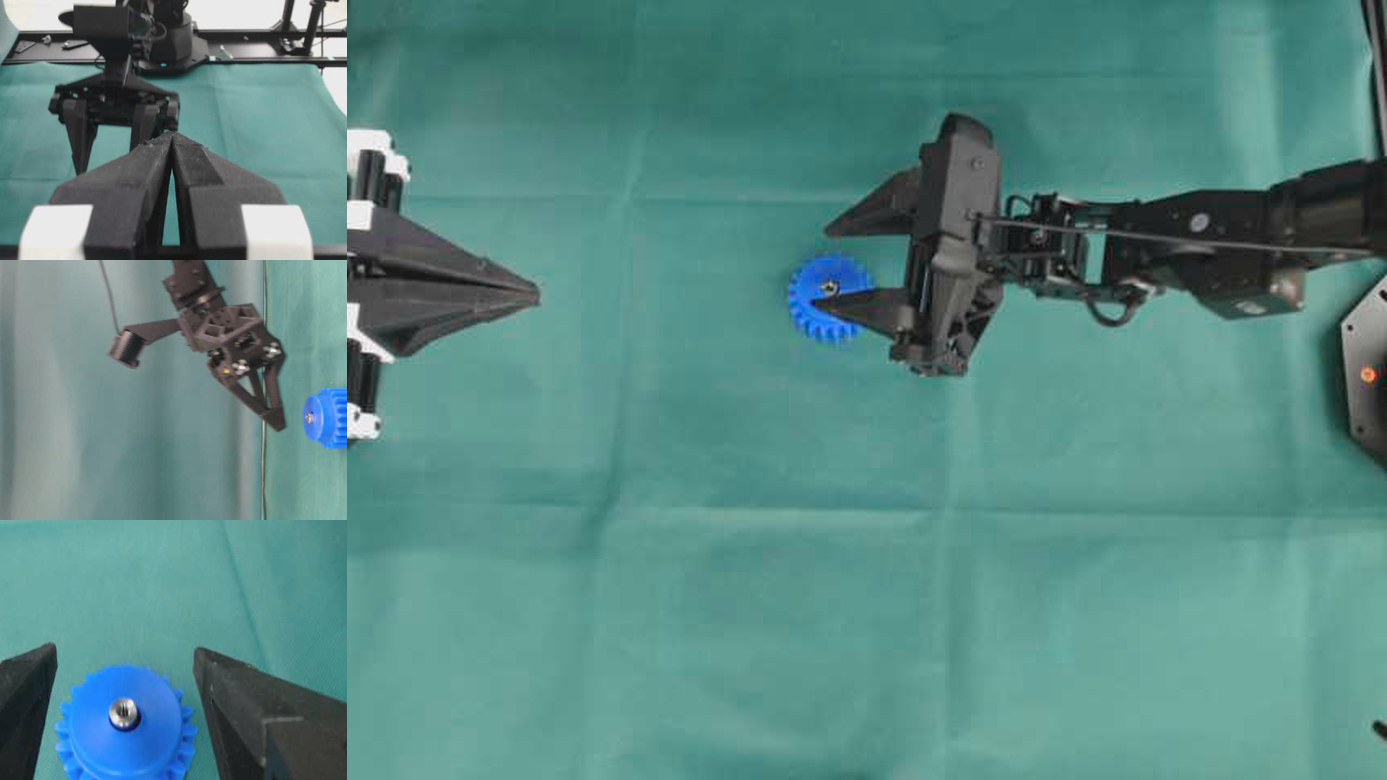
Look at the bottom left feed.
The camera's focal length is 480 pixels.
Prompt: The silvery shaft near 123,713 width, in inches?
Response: 0.5 inches

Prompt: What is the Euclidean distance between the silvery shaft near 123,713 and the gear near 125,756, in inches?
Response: 0.7 inches

